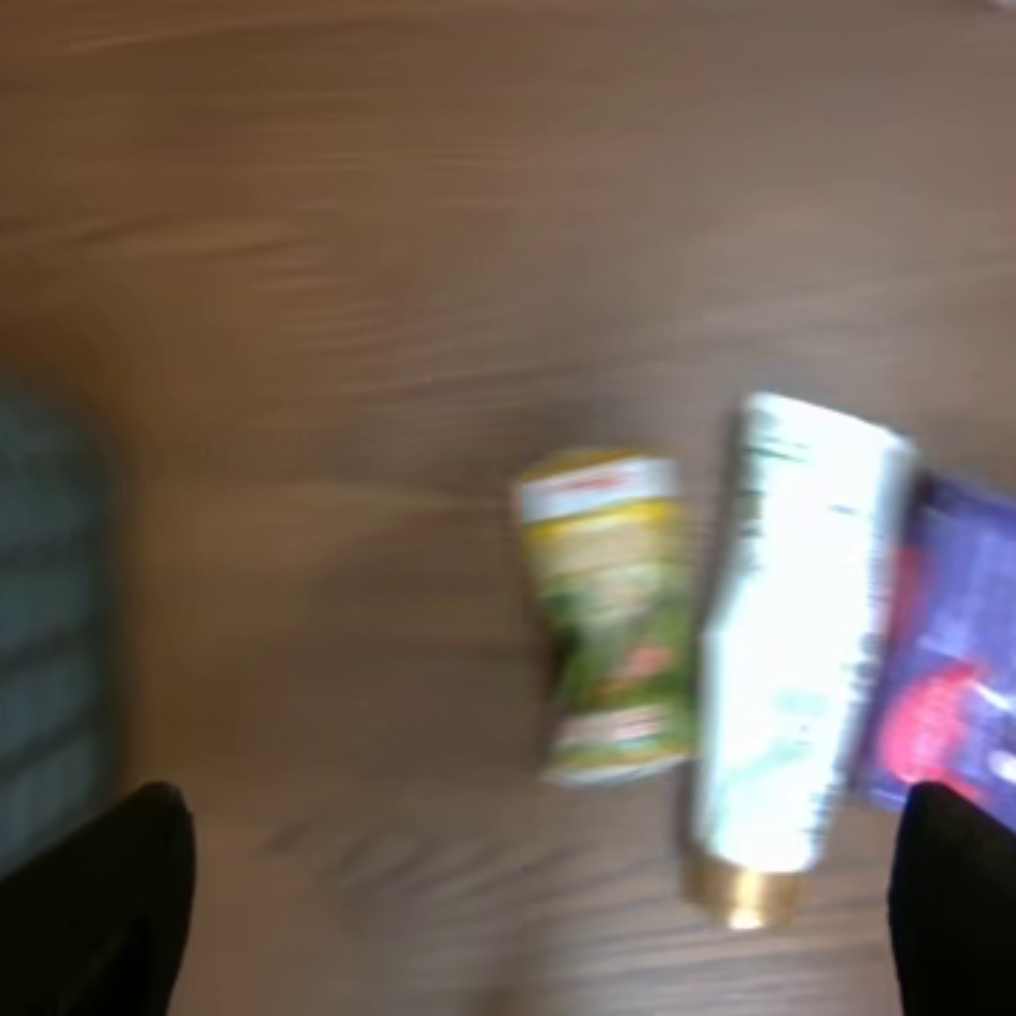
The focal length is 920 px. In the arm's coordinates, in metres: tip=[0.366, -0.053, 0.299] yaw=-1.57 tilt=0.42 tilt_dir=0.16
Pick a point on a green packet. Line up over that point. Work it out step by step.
Green packet: at (599, 517)
Where the gripper would land: (570, 568)
Offset right in the image ≈ 0.012 m
Offset up in the image ≈ 0.020 m
Image right, in the arm's axes = (cos(yaw), sin(yaw)) = (cos(-1.57), sin(-1.57)) = (0.001, -1.000)
Image up, in the arm's axes = (-sin(yaw), cos(yaw)) = (1.000, 0.001)
Move = offset right × image right + offset up × image up = 0.012 × (0.001, -1.000) + 0.020 × (1.000, 0.001) = (0.020, -0.012) m
New position = tip + move = (0.366, -0.053) + (0.020, -0.012) = (0.386, -0.065) m
Length of the move = √(0.020² + (-0.012)²) = 0.023 m
Lined up already (within 0.02 m)? 0.023 ≥ 0.02, so no
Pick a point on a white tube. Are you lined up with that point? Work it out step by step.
White tube: at (794, 630)
Where the gripper would land: (570, 568)
Offset right in the image ≈ 0.091 m
Offset up in the image ≈ -0.024 m
Image right, in the arm's axes = (cos(yaw), sin(yaw)) = (cos(-1.57), sin(-1.57)) = (0.001, -1.000)
Image up, in the arm's axes = (-sin(yaw), cos(yaw)) = (1.000, 0.001)
Move = offset right × image right + offset up × image up = 0.091 × (0.001, -1.000) + (-0.024) × (1.000, 0.001) = (-0.024, -0.091) m
New position = tip + move = (0.366, -0.053) + (-0.024, -0.091) = (0.342, -0.144) m
Length of the move = √((-0.024)² + (-0.091)²) = 0.094 m
Lined up (within 0.02 m)? 0.094 ≥ 0.02, so no
